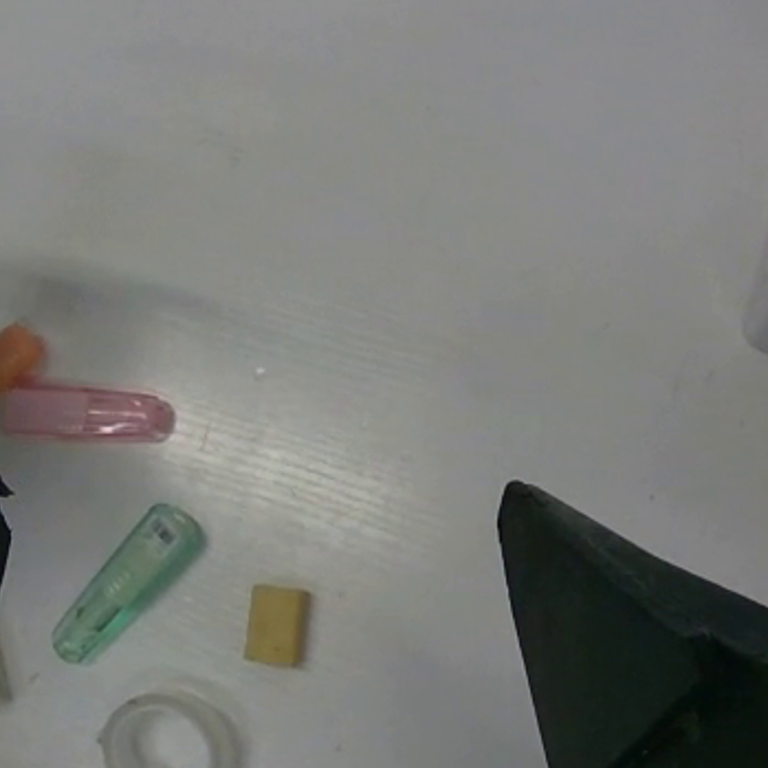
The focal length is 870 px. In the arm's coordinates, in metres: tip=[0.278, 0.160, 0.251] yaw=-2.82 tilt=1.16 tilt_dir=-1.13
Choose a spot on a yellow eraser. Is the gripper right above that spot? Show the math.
Yellow eraser: pixel (276, 608)
Where the gripper would land: (420, 579)
Offset right in the image: about -0.061 m
Offset up in the image: about -0.011 m
Image right, in the arm's axes = (cos(yaw), sin(yaw)) = (cos(-2.82), sin(-2.82)) = (-0.949, -0.316)
Image up, in the arm's axes = (-sin(yaw), cos(yaw)) = (0.316, -0.949)
Move = offset right * image right + offset up * image up = -0.061 * (-0.949, -0.316) + (-0.011) * (0.316, -0.949) = (0.054, 0.030) m
Target = tip + move = (0.278, 0.160) + (0.054, 0.030) = (0.332, 0.190) m
Distance to move = sqrt(0.054^2 + 0.030^2) = 0.062 m
Lined up (within 0.02 m)? 0.062 >= 0.02, so no
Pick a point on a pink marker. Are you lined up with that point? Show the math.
Pink marker: pixel (47, 410)
Where the gripper would land: (420, 579)
Offset right in the image: about -0.174 m
Offset up in the image: about 0.080 m
Image right, in the arm's axes = (cos(yaw), sin(yaw)) = (cos(-2.82), sin(-2.82)) = (-0.949, -0.316)
Image up, in the arm's axes = (-sin(yaw), cos(yaw)) = (0.316, -0.949)
Move = offset right * image right + offset up * image up = -0.174 * (-0.949, -0.316) + 0.080 * (0.316, -0.949) = (0.190, -0.021) m
Target = tip + move = (0.278, 0.160) + (0.190, -0.021) = (0.468, 0.139) m
Distance to move = sqrt(0.190^2 + (-0.021)^2) = 0.191 m
Lined up (within 0.02 m)? 0.191 >= 0.02, so no
